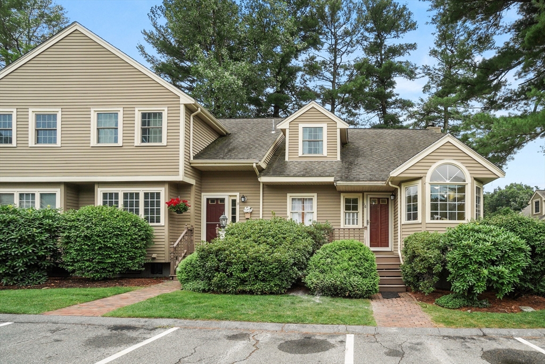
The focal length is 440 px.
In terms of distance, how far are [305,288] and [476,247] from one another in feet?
13.3

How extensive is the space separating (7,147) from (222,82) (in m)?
12.1

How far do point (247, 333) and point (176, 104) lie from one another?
29.3 ft

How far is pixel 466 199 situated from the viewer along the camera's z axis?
40.0 feet

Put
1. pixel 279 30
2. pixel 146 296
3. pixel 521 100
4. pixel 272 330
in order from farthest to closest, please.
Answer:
pixel 279 30 > pixel 521 100 > pixel 146 296 > pixel 272 330

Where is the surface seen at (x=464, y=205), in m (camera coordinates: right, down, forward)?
(5.38, 0.66, 12.23)

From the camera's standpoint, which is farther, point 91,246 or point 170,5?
point 170,5

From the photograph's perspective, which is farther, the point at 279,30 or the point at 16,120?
the point at 279,30

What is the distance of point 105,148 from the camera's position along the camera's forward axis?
1412cm

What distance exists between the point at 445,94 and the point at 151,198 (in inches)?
835

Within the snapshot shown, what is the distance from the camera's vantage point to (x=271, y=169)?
15203 mm

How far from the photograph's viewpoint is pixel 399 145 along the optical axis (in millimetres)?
17141

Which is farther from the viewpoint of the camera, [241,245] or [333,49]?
[333,49]

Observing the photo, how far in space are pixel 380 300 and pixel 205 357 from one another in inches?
218

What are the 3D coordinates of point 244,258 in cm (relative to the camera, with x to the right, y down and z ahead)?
(-66, 182, 1034)

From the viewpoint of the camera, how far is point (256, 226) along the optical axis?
11.4 m

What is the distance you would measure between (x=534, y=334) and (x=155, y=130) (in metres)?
11.5

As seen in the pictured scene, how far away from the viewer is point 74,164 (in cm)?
1412

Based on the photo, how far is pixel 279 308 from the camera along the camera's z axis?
28.5ft

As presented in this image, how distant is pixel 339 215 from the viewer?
15.2 metres

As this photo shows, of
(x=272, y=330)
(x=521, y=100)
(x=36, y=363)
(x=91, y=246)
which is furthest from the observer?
(x=521, y=100)

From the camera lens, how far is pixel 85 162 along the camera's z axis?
14.1 meters

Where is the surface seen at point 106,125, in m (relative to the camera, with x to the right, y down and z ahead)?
(-5.44, -1.85, 14.29)
